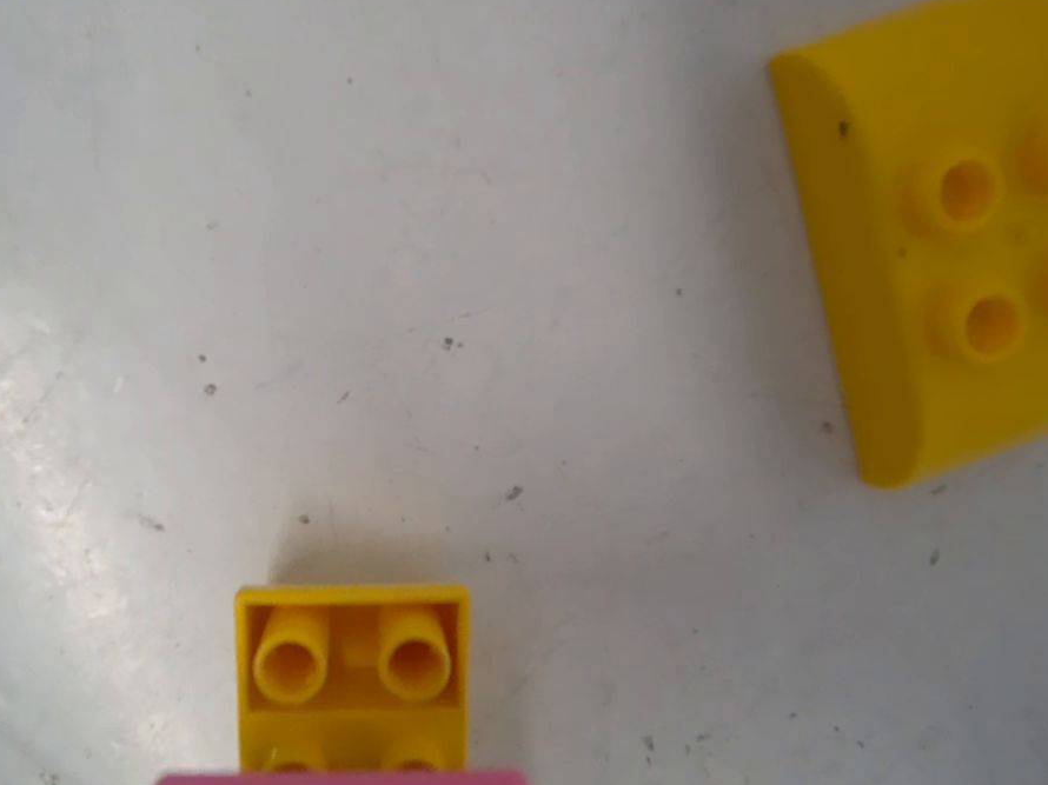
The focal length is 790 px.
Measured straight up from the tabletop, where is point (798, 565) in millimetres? 0
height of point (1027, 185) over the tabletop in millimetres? 16
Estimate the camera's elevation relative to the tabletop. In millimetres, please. 118
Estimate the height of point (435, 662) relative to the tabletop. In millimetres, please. 17
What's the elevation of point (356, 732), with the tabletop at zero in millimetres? 18
